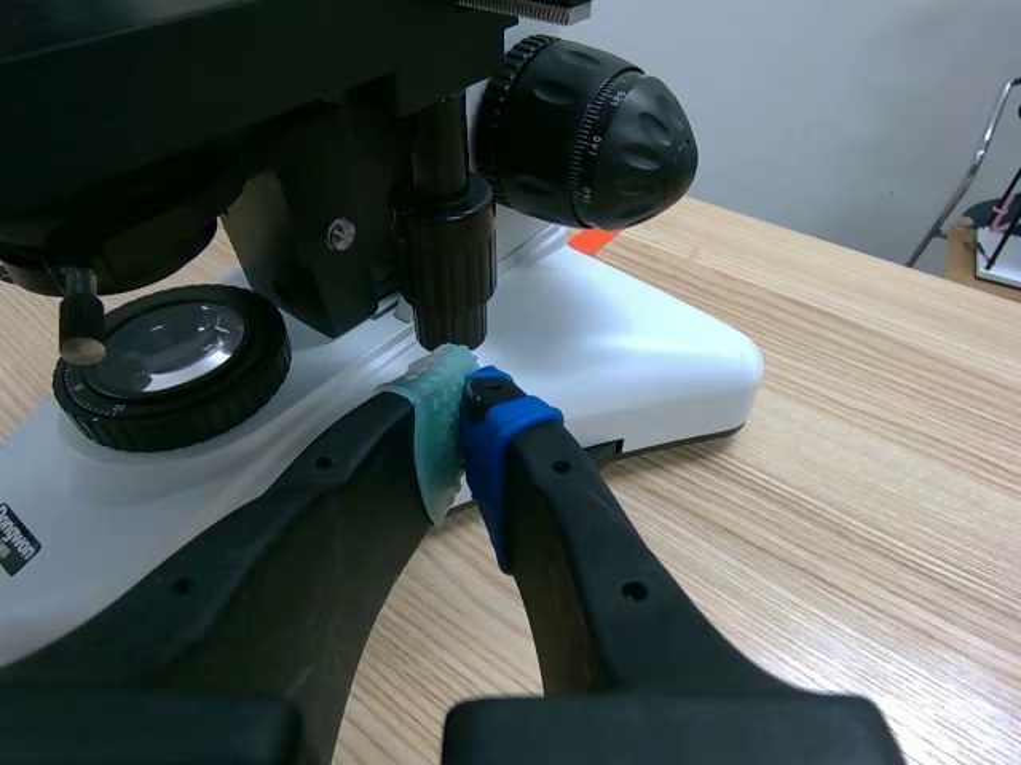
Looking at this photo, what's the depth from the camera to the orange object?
Seen from the camera, the orange object lies at a depth of 0.387 meters.
